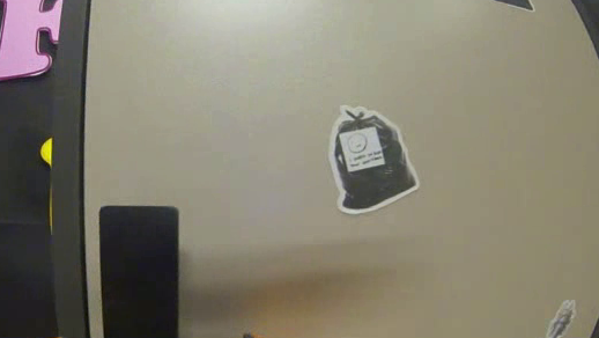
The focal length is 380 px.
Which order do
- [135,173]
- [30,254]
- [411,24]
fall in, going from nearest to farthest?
[135,173] → [411,24] → [30,254]

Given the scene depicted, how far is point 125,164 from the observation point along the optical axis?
0.148m

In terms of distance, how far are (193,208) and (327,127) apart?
0.073 meters

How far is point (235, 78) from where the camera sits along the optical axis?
0.162 m

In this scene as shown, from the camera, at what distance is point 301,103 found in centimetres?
16.7

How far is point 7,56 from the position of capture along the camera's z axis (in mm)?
613

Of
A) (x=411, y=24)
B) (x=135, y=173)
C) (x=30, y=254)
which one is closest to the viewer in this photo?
(x=135, y=173)

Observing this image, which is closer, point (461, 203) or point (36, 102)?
point (461, 203)

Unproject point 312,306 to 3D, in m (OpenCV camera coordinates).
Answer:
(0.010, 0.070, 0.160)

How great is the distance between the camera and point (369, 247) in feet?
0.548

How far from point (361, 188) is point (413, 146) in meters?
0.036

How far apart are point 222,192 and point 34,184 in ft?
2.224

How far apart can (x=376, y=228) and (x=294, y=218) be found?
40 mm

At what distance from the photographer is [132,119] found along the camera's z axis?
0.496 ft

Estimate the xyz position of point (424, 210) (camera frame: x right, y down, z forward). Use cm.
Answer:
(6.3, 2.1, 17.4)

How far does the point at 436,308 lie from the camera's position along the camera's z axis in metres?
0.171

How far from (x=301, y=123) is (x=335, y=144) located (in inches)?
0.74

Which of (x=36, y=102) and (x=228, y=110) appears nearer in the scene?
(x=228, y=110)

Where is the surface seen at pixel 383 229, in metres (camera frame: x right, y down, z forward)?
(0.041, 0.031, 0.169)

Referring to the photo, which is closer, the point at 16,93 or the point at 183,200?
the point at 183,200

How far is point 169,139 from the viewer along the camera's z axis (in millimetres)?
154

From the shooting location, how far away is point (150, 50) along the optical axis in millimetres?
156

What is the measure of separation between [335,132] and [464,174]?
0.074 m
